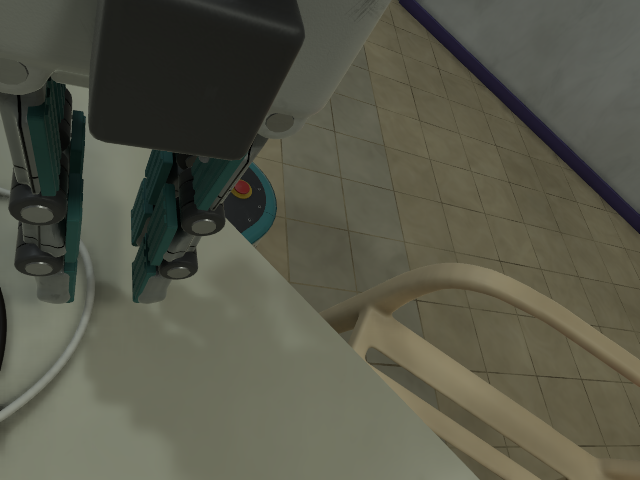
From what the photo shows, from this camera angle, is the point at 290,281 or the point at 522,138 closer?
the point at 290,281

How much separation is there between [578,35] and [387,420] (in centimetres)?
210.0

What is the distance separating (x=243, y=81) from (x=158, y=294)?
141 mm

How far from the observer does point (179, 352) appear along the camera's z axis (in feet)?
0.84

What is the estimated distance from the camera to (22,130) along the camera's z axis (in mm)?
119

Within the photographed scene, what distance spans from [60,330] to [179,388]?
6.3 cm

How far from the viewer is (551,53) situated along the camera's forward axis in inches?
78.99

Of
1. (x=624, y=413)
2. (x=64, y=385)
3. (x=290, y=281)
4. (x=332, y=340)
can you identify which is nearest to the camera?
(x=64, y=385)

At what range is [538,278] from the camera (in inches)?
64.86

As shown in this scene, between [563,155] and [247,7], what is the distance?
7.753 ft

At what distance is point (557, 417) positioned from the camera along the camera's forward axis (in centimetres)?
135.8

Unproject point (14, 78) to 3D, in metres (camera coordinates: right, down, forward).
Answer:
(-0.065, -0.034, 0.104)

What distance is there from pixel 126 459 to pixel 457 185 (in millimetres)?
1624

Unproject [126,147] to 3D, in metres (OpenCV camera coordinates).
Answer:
(-0.119, -0.057, 0.305)

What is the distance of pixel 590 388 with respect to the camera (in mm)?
1480

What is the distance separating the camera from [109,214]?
277 mm

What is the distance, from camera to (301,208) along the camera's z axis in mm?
1335

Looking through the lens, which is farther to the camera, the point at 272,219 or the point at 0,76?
the point at 272,219

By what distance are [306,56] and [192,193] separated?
0.07 m

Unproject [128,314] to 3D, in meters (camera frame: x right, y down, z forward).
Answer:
(-0.098, 0.038, 0.253)

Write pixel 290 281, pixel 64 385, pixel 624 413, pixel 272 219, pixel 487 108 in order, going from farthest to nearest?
1. pixel 487 108
2. pixel 624 413
3. pixel 290 281
4. pixel 272 219
5. pixel 64 385

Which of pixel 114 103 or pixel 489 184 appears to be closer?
pixel 114 103

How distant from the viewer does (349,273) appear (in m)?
1.29
